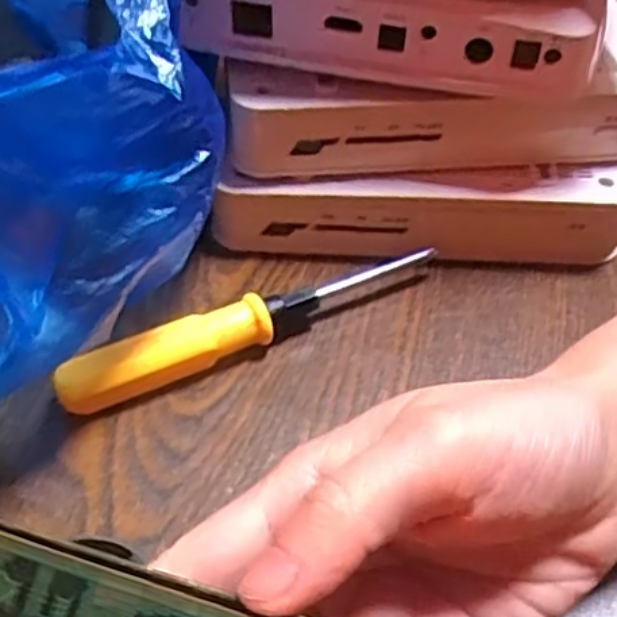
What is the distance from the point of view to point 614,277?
33.8 centimetres

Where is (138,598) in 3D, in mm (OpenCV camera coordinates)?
(-34, 57, 152)

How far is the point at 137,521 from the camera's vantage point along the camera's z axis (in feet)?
0.84

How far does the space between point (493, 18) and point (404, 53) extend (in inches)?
1.35

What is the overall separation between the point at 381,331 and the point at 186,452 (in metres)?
0.09

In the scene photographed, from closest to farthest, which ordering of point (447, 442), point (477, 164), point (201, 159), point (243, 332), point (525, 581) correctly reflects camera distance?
point (447, 442) < point (525, 581) < point (201, 159) < point (243, 332) < point (477, 164)

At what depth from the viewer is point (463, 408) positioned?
170mm

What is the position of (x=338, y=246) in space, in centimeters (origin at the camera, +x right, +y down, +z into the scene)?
(1.3, -2.6, 34.1)

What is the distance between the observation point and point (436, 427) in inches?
6.49

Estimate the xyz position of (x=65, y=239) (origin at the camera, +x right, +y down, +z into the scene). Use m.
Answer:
(-0.073, -0.020, 0.237)

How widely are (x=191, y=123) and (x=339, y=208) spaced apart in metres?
0.10

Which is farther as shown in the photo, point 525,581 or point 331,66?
point 331,66

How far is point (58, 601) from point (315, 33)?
0.746ft

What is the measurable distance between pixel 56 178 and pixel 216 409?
0.342 ft

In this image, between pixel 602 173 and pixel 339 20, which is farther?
pixel 602 173

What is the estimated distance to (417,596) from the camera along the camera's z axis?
181mm

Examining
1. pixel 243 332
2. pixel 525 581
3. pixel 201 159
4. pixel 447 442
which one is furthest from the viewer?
pixel 243 332

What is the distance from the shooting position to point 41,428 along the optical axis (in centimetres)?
28.0

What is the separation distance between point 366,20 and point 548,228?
0.367ft

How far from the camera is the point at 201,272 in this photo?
337 mm

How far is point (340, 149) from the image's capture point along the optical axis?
31.8 cm

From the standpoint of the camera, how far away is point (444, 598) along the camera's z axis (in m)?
0.18

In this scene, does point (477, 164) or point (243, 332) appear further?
point (477, 164)
